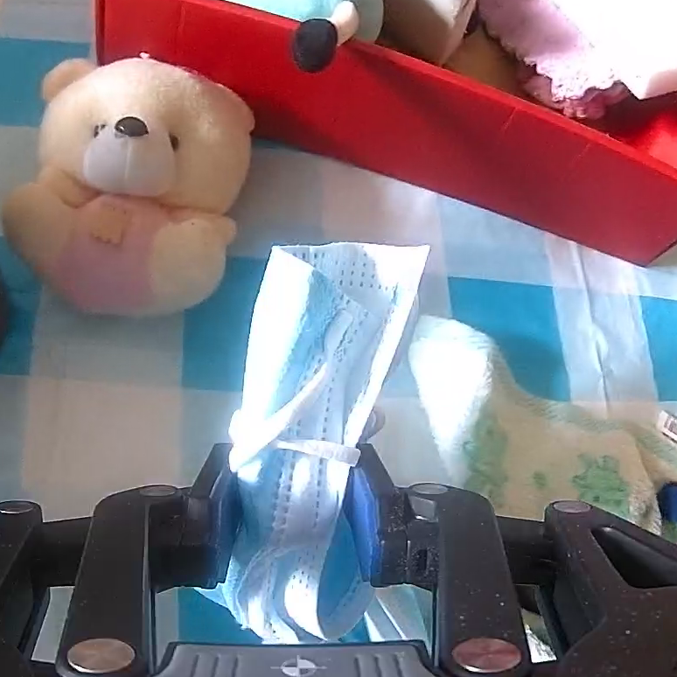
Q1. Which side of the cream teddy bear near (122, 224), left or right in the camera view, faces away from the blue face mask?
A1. left

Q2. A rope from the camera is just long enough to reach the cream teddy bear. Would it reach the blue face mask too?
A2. yes

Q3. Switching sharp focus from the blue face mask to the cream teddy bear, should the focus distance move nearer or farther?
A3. farther

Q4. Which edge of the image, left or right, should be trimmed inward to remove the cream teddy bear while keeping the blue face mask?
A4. left

